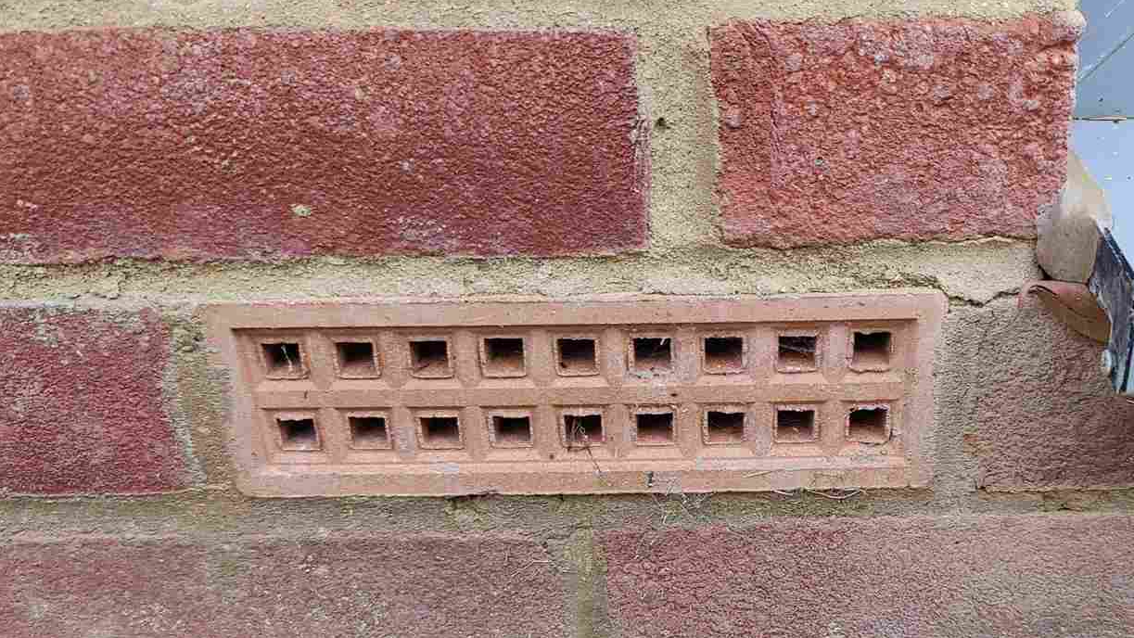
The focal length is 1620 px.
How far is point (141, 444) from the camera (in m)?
0.485
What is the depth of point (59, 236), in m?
0.452
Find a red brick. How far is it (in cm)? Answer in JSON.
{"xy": [253, 144], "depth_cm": 43.9}
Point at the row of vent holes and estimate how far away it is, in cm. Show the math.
Location: (584, 351)
Edges: (262, 357), (891, 351)
Size in the image = √((891 - 262)² + (357 - 351)²) = 629 px
Real size ≈ 18.7 cm
Depth = focal length · real size / size in the image = 1620 · 18.7 / 629 = 48.2 cm
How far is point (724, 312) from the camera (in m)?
0.463
